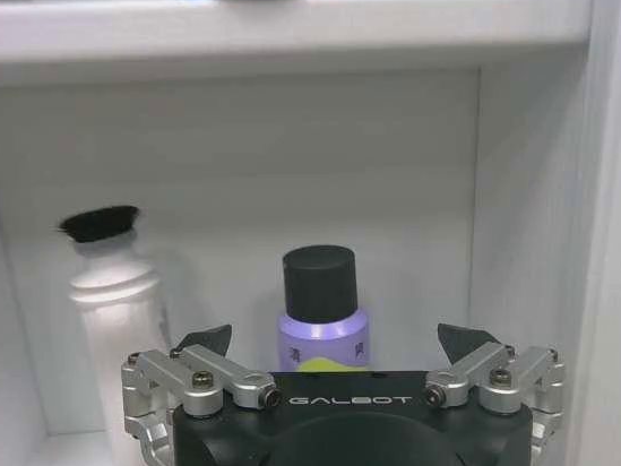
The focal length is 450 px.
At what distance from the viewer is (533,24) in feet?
0.478

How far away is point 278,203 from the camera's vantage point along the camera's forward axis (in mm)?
255

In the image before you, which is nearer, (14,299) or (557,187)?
(557,187)

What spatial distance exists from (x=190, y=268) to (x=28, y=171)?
0.100m

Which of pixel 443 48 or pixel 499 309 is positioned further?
pixel 499 309

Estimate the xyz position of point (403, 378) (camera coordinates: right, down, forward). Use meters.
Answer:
(0.029, 0.046, 0.140)

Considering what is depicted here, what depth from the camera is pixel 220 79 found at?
0.765ft

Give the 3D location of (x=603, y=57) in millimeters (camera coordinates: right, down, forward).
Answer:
(94, -57, 141)

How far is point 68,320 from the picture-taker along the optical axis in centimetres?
26.5

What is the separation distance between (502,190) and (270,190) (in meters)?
0.123

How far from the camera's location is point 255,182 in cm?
25.1

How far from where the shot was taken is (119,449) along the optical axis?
20.9 cm

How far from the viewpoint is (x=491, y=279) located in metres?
0.241

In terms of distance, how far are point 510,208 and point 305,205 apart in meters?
0.108

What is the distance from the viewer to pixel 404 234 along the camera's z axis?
0.263 metres

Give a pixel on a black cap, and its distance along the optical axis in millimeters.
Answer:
(322,309), 204 millimeters

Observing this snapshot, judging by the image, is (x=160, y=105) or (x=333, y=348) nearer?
(x=333, y=348)

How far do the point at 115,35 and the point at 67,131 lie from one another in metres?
0.118
